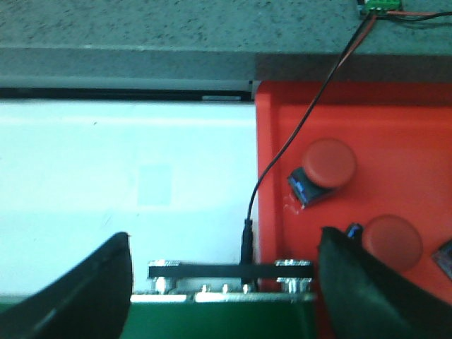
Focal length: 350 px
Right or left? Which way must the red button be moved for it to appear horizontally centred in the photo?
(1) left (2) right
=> (1) left
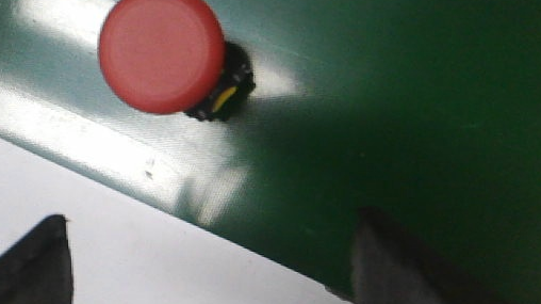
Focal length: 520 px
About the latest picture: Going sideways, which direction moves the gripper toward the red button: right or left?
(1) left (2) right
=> (1) left
